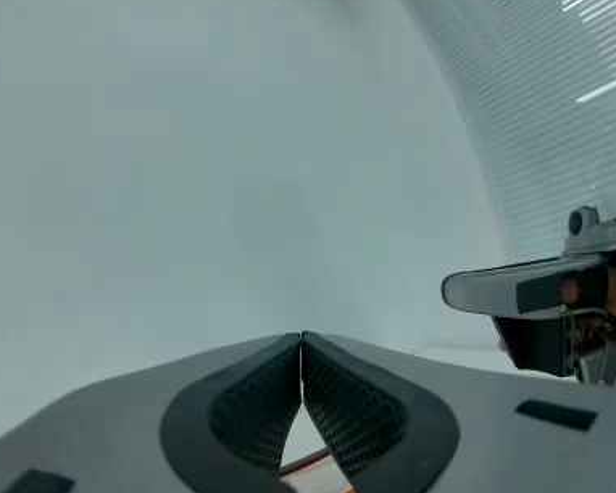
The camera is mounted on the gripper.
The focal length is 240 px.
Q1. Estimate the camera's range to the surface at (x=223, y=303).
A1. about 477 mm

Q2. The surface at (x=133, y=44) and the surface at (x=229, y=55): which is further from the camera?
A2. the surface at (x=229, y=55)

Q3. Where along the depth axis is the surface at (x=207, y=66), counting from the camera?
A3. about 546 mm

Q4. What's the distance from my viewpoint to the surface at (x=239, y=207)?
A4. about 534 mm

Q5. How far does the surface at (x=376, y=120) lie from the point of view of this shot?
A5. about 928 mm

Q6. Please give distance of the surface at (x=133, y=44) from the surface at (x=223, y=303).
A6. about 731 mm

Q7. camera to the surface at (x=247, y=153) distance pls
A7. about 568 mm

